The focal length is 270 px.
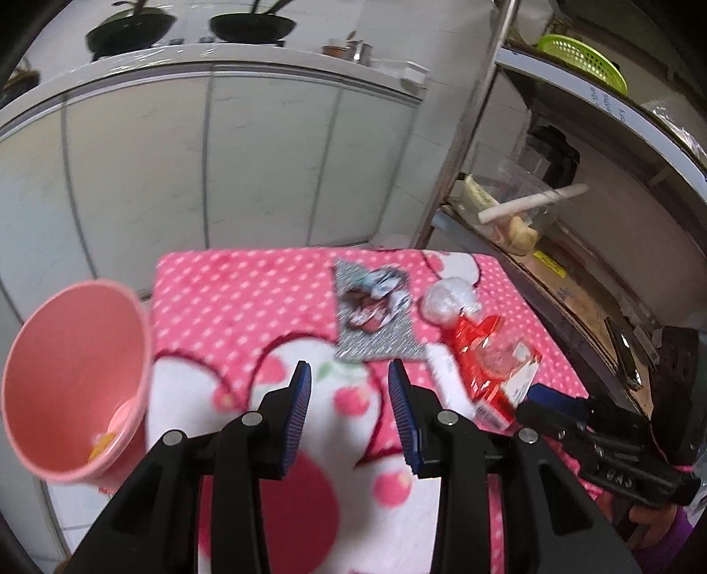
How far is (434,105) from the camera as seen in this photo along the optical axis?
0.808m

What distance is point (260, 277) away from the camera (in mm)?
285

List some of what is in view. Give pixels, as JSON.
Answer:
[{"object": "pink bin", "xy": [75, 384]}]

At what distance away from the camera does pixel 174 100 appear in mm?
409

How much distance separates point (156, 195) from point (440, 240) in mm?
746

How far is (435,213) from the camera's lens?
0.546 metres

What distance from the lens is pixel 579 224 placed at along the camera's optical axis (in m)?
0.588

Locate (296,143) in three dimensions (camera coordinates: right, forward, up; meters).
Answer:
(-0.168, 0.715, 0.473)

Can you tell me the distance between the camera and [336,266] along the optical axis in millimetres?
306

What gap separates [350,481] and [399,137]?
110.0cm

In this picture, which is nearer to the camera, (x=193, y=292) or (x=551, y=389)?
(x=551, y=389)

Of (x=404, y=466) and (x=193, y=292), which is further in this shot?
(x=193, y=292)

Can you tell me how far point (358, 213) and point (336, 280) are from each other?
875mm

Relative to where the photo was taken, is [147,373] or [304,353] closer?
[147,373]

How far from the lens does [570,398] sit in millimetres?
153

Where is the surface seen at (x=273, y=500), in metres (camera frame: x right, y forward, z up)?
(-0.052, 0.141, -0.135)

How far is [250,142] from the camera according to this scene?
24.68 inches

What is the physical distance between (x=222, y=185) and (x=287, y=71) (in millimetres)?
375
